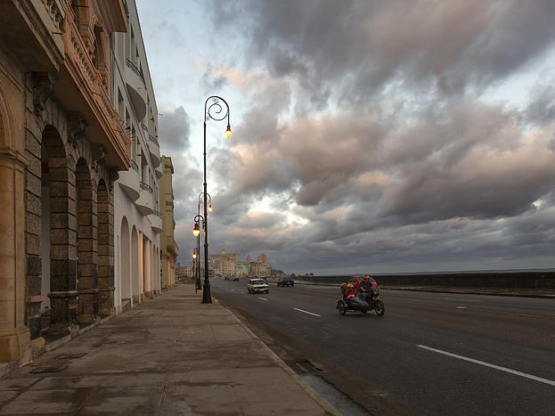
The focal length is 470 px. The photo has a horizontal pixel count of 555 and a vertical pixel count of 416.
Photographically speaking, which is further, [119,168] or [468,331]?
[119,168]

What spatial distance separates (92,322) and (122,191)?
7998 millimetres

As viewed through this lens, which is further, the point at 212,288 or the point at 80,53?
the point at 212,288

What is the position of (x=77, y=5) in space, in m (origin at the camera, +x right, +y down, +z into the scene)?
(-5.52, -5.59, 12.54)

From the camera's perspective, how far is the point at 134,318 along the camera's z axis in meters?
16.5

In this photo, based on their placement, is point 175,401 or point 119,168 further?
point 119,168

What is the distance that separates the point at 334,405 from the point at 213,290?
146 ft

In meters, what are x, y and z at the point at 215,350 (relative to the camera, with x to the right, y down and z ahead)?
(-1.27, 2.89, 9.38)

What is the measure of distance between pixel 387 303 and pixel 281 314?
18.2 feet

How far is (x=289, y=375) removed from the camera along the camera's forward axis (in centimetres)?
704

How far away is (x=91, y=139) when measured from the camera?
1389 centimetres

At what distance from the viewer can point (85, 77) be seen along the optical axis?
10799mm

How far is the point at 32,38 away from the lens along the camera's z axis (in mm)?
7641

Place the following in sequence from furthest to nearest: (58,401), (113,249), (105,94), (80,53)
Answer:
1. (113,249)
2. (105,94)
3. (80,53)
4. (58,401)

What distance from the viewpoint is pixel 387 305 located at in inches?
806

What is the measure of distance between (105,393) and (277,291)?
35331 millimetres

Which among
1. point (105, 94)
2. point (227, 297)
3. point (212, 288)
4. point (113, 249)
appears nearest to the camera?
point (105, 94)

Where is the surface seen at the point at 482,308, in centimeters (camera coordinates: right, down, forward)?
(745, 369, 1770)

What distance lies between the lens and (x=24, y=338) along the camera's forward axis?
810 cm

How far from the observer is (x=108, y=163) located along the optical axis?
1657 centimetres

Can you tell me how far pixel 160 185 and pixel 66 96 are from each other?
47.1m

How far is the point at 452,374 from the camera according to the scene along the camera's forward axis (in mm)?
7392

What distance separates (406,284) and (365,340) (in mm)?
32840
